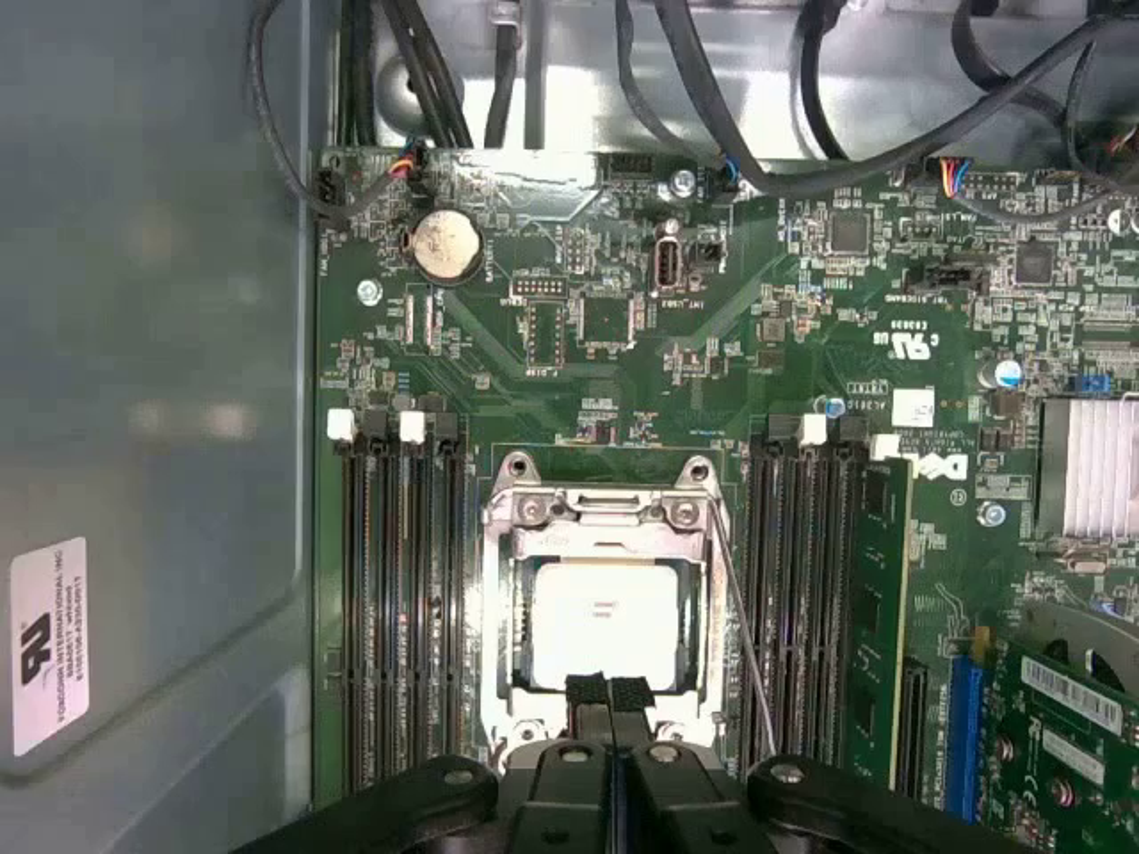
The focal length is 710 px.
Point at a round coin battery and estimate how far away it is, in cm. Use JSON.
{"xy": [442, 242], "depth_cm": 21.2}
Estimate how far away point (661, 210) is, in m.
0.219
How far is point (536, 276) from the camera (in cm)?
21.9
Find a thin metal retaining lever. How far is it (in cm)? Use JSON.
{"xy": [746, 643], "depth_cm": 22.2}
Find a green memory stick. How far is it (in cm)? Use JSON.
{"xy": [876, 623], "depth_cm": 20.4}
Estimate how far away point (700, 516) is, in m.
0.219
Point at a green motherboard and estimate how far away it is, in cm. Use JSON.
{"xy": [712, 356], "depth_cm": 22.1}
